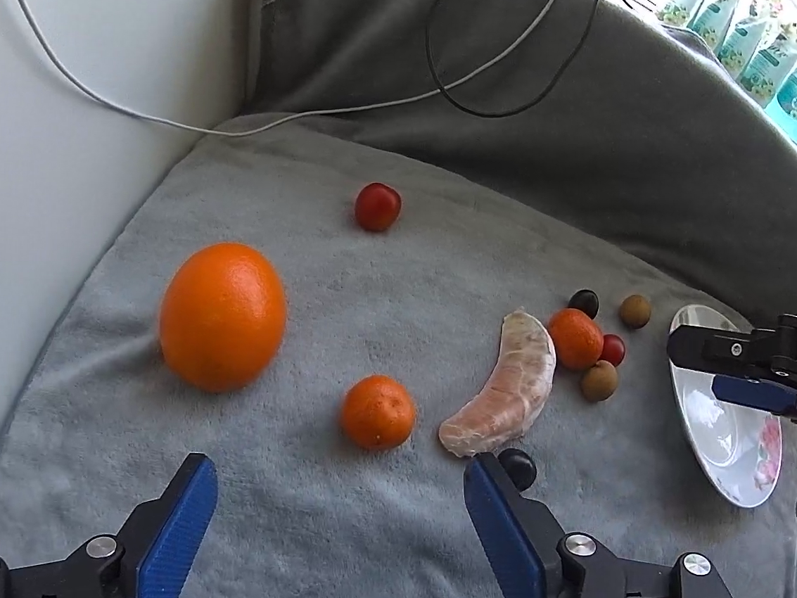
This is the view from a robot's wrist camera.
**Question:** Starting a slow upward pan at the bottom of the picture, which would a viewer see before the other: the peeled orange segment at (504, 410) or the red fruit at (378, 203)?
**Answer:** The peeled orange segment

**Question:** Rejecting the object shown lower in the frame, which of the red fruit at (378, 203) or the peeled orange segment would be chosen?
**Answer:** The red fruit

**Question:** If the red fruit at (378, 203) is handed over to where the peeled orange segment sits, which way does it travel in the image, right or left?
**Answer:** Right

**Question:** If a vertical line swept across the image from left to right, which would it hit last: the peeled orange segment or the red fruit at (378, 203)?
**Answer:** The peeled orange segment

